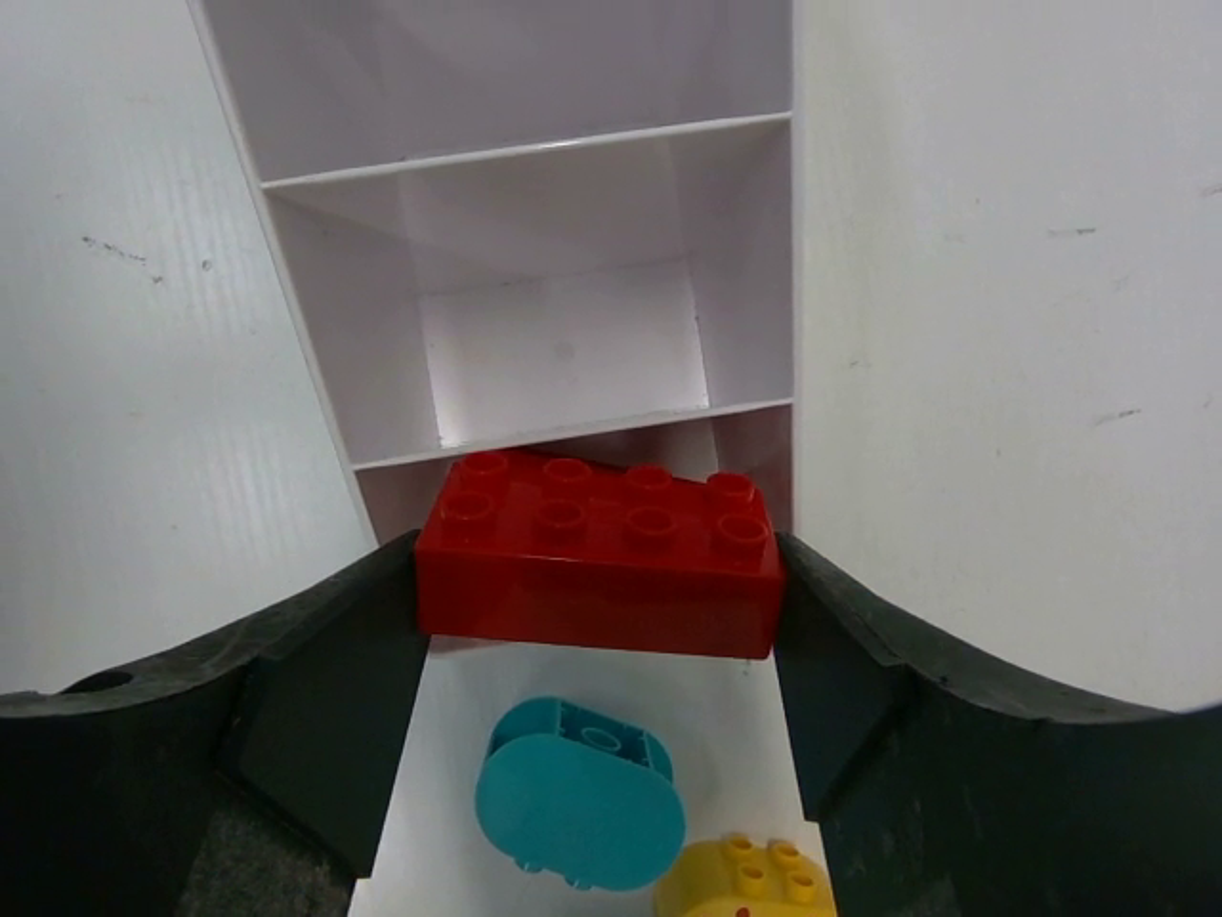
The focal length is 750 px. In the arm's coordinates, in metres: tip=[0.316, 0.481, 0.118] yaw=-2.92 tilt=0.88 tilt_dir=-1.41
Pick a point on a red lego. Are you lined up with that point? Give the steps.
Red lego: at (541, 549)
Going straight down, the gripper lands at: (598, 549)
Gap right in the image ≈ -0.010 m
Gap up in the image ≈ 0.003 m
Image right, in the arm's axes = (cos(yaw), sin(yaw)) = (cos(-2.92), sin(-2.92)) = (-0.976, -0.220)
Image up, in the arm's axes = (-sin(yaw), cos(yaw)) = (0.220, -0.976)
Move = gap right × image right + gap up × image up = -0.010 × (-0.976, -0.220) + 0.003 × (0.220, -0.976) = (0.010, -0.001) m
New position = tip + move = (0.316, 0.481) + (0.010, -0.001) = (0.326, 0.480) m
Distance to move = √(0.010² + (-0.001)²) = 0.010 m
Lined up (within 0.02 m)? 0.010 < 0.02, so yes
